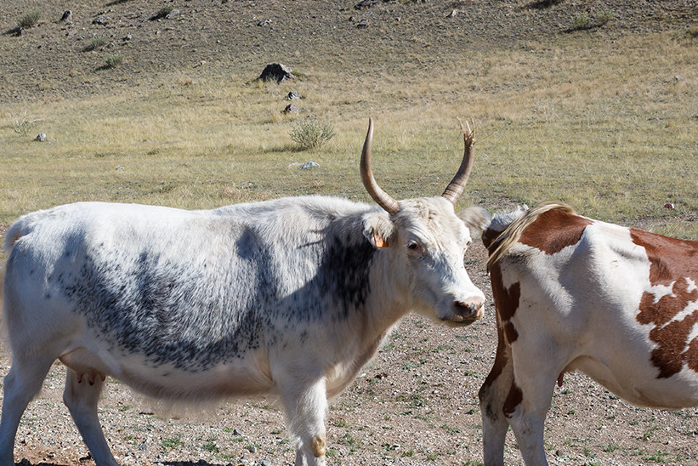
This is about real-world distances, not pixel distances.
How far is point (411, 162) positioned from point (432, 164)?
33.0 inches

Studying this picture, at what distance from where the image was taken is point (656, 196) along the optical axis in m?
21.3

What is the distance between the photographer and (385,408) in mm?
9931

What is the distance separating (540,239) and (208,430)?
149 inches

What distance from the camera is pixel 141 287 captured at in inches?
249

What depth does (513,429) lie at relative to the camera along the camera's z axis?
22.7 feet

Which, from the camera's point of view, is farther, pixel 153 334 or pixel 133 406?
pixel 133 406

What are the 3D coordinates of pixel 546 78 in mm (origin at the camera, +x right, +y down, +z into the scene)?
(9258, -7233, 43748)

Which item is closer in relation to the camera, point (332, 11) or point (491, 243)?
point (491, 243)

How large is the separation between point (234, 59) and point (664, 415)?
152 feet

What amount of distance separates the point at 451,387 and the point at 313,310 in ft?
14.5

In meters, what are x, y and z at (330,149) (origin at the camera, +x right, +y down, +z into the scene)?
(-0.63, -2.79, 30.81)

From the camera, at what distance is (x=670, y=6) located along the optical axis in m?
51.5

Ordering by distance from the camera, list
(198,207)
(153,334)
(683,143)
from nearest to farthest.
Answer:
(153,334) → (198,207) → (683,143)

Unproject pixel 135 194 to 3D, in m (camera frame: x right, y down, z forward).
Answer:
(-5.47, -0.99, 23.42)

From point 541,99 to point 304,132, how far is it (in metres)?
12.8

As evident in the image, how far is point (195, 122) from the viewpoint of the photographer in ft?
132

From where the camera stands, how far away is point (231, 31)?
5820 cm

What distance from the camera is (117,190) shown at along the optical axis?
79.4ft

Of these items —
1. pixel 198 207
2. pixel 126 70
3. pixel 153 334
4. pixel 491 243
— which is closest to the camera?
pixel 153 334

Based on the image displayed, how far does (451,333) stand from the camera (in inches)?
480

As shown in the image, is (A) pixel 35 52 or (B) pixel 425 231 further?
(A) pixel 35 52

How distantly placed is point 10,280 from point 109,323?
814 mm
